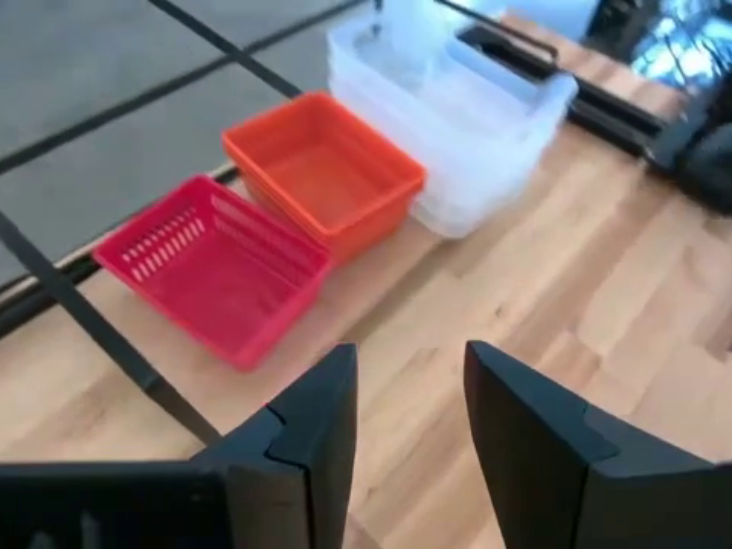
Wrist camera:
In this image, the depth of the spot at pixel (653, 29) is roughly 2.101 m.
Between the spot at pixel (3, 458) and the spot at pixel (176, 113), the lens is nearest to the spot at pixel (3, 458).
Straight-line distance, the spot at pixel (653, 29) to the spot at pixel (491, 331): 2.253 m.
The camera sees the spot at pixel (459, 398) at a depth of 0.433 m.
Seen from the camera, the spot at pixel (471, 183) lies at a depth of 0.434 m.
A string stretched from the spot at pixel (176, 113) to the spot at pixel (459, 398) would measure 1.861 m.
